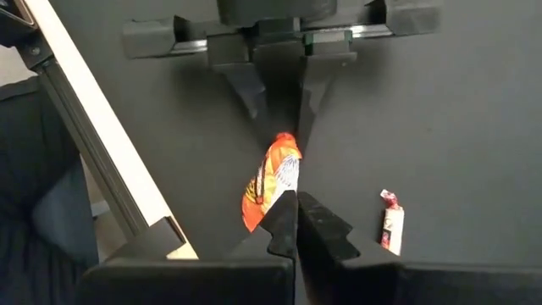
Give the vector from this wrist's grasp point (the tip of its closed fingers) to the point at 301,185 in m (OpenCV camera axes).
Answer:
(0.011, 0.005, 0.093)

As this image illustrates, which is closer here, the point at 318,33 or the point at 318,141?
the point at 318,33

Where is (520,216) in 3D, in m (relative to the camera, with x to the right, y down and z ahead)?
(0.174, 0.044, 0.190)

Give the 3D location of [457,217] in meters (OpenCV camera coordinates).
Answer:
(0.132, 0.045, 0.193)

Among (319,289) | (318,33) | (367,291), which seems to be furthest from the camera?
(318,33)

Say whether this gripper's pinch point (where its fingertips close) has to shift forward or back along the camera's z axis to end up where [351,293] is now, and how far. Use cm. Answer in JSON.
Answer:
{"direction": "back", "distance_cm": 5.7}

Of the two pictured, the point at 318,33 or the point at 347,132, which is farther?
the point at 347,132

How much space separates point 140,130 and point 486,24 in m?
0.278

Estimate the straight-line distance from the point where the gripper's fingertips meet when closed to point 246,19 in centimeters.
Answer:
7.7

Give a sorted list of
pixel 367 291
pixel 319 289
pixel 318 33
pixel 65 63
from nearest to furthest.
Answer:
1. pixel 367 291
2. pixel 319 289
3. pixel 318 33
4. pixel 65 63

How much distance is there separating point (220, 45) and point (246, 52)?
1.6 cm

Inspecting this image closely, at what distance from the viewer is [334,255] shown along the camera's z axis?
60 millimetres

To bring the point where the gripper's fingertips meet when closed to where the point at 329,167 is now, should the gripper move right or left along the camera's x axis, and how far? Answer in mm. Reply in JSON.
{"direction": "right", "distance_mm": 31}

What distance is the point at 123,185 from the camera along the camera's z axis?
208mm

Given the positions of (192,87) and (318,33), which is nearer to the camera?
(318,33)

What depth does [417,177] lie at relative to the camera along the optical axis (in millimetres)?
197

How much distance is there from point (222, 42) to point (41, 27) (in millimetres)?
179

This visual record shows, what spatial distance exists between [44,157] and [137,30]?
43.4cm

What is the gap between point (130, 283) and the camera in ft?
0.110

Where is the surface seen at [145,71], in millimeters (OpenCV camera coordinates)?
(-102, -66, 219)

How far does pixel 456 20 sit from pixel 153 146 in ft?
0.826

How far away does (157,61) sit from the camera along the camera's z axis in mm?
219

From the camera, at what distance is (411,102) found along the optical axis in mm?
203

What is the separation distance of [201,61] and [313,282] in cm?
18.9

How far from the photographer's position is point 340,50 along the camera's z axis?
0.164 meters

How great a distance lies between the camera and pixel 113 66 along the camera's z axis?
0.221 m

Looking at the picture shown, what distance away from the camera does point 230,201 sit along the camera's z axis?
0.670 ft
